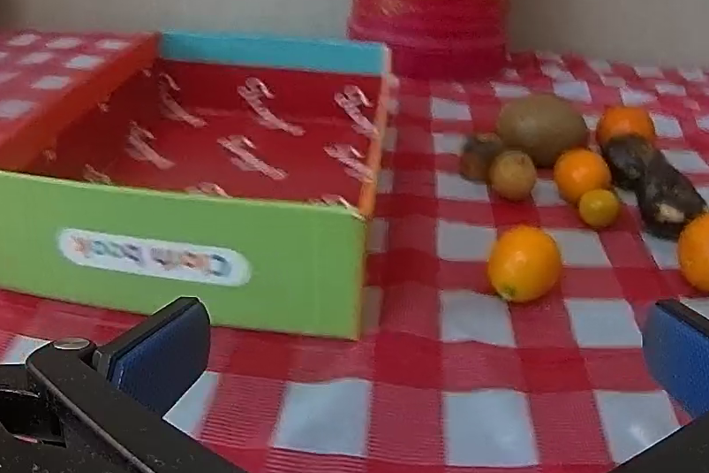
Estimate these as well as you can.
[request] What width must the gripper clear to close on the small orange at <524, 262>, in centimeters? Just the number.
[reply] 3.2
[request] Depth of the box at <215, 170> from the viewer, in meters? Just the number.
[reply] 0.366
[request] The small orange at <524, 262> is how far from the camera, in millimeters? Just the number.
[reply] 270
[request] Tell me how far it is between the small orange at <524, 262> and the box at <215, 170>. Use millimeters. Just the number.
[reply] 191
